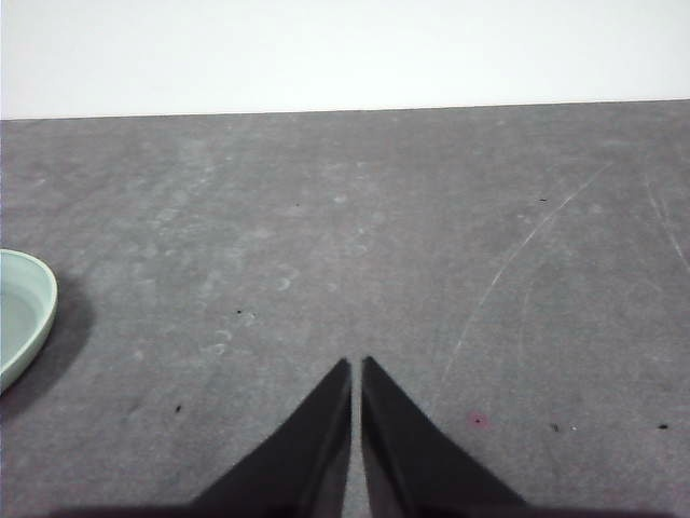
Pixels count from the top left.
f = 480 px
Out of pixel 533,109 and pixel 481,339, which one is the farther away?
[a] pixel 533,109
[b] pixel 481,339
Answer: [a]
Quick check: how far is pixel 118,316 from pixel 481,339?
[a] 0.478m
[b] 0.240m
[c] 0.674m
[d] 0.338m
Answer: [b]
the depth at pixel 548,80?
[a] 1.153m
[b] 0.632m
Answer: [b]
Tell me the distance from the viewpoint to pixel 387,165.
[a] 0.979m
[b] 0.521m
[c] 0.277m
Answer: [b]
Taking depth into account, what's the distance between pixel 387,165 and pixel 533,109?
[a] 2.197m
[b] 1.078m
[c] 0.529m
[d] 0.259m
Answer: [d]
